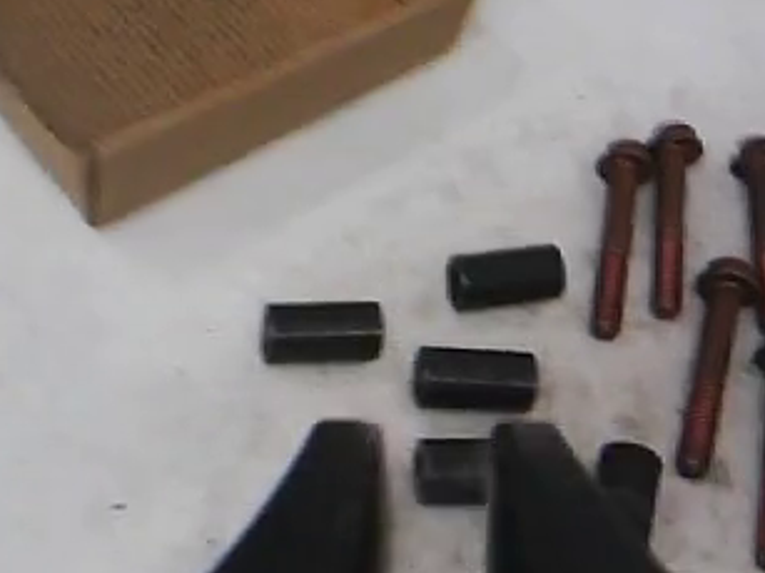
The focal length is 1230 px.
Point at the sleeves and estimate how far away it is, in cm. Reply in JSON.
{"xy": [477, 374], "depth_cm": 34.8}
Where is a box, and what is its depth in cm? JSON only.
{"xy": [285, 115], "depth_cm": 40.4}
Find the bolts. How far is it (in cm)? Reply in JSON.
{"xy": [708, 364], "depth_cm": 37.4}
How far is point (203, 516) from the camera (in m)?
0.326
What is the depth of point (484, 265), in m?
0.379
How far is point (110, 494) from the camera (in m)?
0.326
